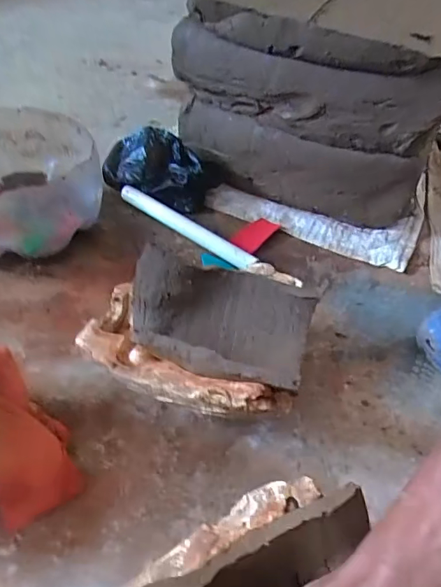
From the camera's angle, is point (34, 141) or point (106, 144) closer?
point (34, 141)

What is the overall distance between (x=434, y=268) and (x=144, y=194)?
0.471 metres

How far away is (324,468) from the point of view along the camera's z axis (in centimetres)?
45.2

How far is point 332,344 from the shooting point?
0.569m

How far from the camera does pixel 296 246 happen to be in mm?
701

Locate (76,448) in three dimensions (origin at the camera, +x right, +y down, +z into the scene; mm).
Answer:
(-142, 153, 443)

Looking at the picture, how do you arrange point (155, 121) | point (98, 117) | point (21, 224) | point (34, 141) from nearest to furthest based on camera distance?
point (21, 224) < point (34, 141) < point (155, 121) < point (98, 117)

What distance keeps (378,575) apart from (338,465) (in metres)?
0.168

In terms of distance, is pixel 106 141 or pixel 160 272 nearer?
pixel 160 272

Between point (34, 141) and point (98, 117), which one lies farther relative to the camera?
point (98, 117)

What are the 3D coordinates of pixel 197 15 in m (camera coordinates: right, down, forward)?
(-0.036, -0.438, 0.706)

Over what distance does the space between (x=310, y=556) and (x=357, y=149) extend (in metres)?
0.530

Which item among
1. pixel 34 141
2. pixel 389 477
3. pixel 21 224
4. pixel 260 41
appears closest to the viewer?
pixel 389 477

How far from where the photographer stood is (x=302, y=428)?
0.482m

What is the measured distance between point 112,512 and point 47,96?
1034 mm

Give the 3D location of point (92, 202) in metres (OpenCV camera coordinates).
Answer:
(-0.175, -0.125, 0.615)

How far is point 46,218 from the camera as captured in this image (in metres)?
0.563

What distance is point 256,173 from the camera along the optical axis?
0.756 m

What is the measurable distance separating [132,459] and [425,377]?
35.5 centimetres

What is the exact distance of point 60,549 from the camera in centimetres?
38.4

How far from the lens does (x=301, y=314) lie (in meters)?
0.493

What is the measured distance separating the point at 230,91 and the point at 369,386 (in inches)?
18.81

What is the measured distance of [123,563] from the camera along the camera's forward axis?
14.98 inches
